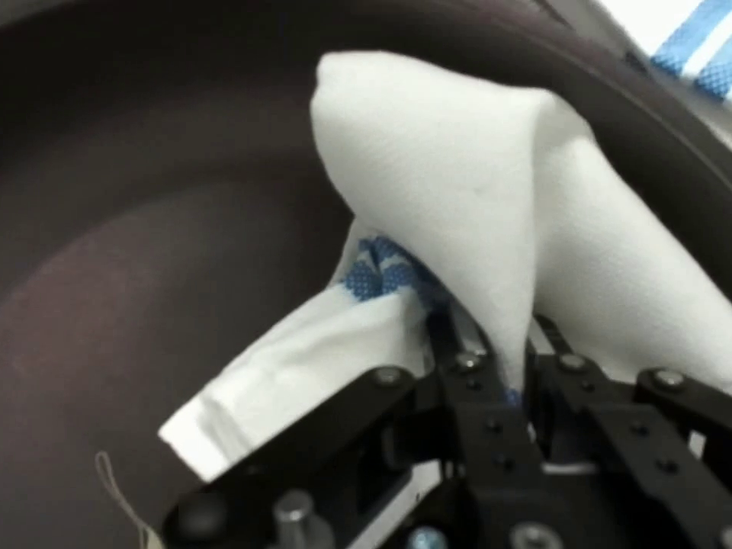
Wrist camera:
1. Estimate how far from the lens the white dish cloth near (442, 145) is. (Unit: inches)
5.4
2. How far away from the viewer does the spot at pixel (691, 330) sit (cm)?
13.9
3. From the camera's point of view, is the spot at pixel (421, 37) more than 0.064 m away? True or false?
True.
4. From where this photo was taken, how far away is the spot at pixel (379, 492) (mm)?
118
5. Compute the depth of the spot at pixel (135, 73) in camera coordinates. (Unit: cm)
16.3
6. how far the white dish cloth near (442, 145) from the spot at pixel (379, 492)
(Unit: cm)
8.2
